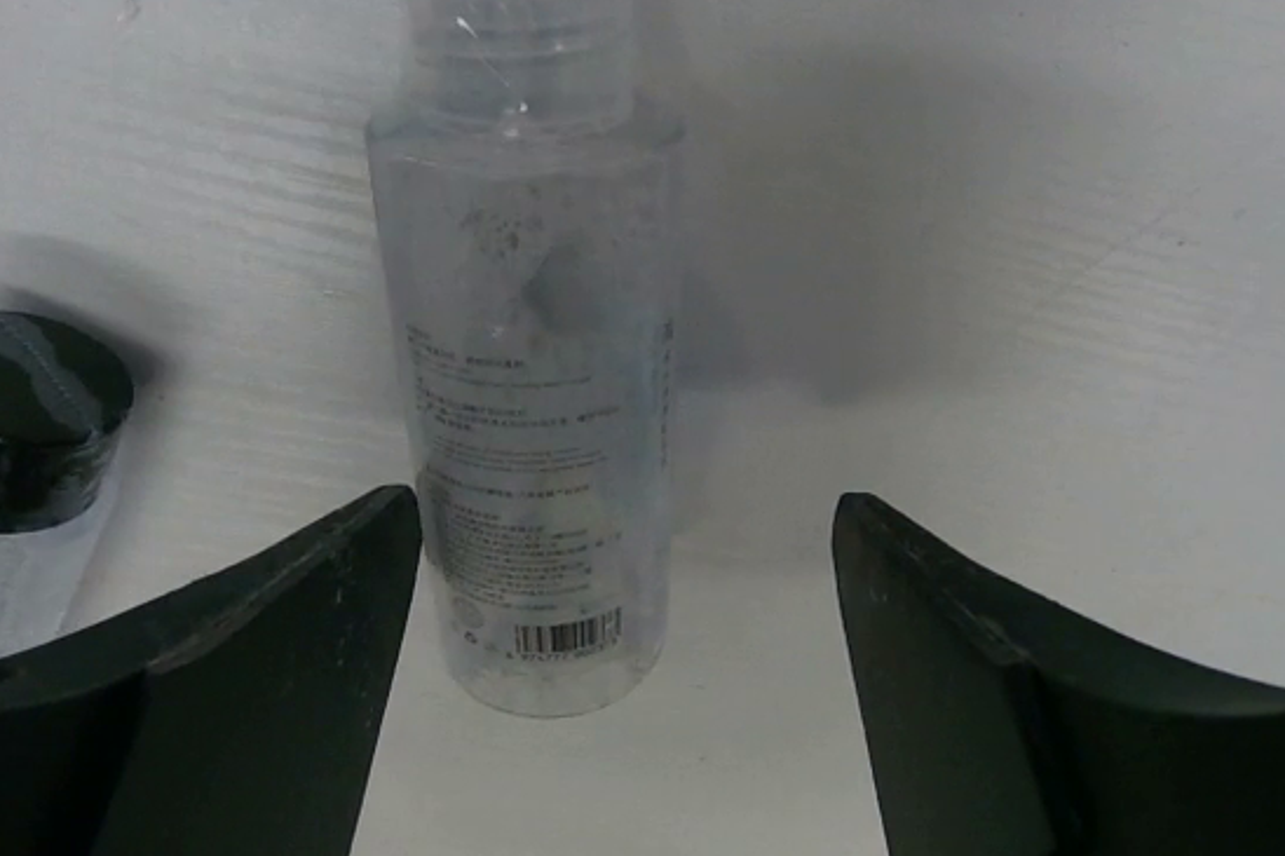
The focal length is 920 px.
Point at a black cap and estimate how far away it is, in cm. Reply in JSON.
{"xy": [26, 399], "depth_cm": 13.1}
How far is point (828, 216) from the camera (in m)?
0.146
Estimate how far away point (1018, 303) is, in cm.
15.6
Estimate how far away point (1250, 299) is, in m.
0.158
